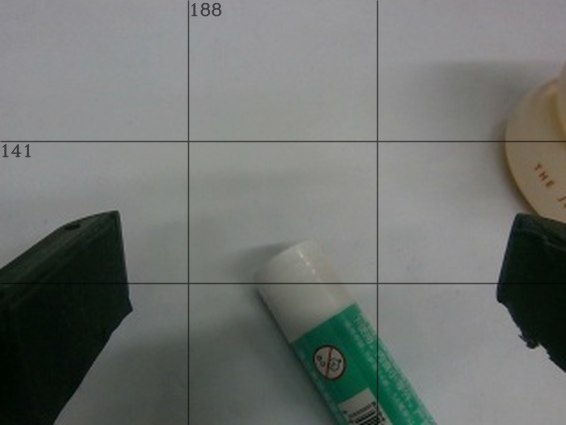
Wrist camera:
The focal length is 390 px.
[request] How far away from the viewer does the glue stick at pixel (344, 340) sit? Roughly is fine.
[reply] 5 inches
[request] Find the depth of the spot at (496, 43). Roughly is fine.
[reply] 10 inches
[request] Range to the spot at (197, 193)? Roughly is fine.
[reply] 6 inches
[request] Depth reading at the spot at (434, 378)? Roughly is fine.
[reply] 6 inches
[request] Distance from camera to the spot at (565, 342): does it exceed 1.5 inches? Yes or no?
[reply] yes
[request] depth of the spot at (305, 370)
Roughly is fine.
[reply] 5 inches
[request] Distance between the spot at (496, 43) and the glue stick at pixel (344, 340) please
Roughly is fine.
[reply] 9 inches
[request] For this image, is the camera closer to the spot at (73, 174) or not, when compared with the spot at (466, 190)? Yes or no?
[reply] yes
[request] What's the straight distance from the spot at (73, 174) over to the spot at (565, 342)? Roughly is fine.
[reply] 6 inches
